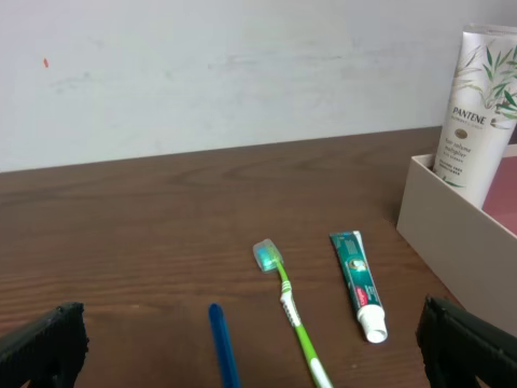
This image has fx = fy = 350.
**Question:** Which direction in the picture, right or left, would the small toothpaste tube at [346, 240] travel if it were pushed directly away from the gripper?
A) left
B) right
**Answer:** B

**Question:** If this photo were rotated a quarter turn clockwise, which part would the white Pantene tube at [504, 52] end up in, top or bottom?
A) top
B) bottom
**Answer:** B

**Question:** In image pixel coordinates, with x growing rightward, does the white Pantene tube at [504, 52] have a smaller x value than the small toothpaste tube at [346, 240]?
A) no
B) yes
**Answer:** A

